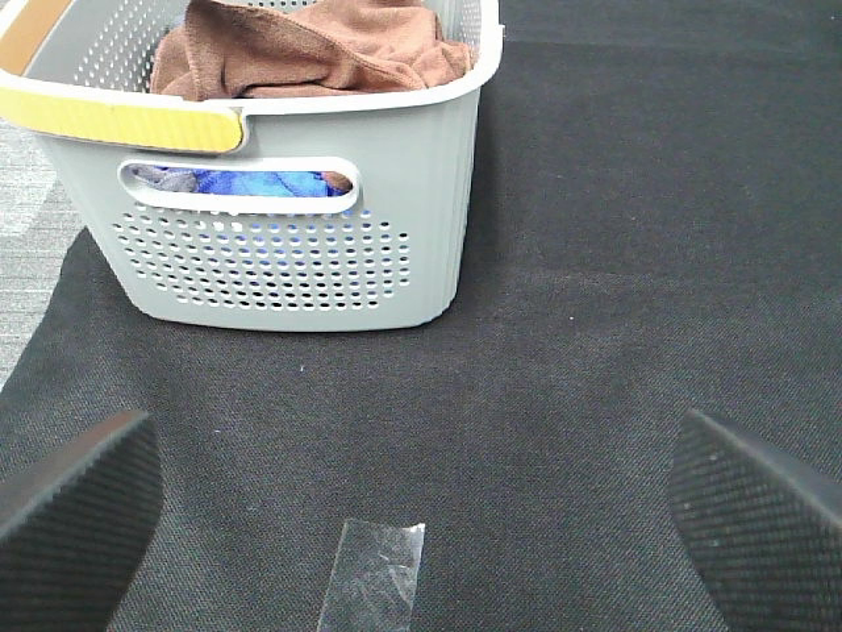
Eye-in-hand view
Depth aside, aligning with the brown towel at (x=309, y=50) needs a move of 7.3 cm left and 6.5 cm up.
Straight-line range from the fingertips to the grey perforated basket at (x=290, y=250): 26.3 cm.
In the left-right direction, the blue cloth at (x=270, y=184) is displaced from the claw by 8.2 cm left.
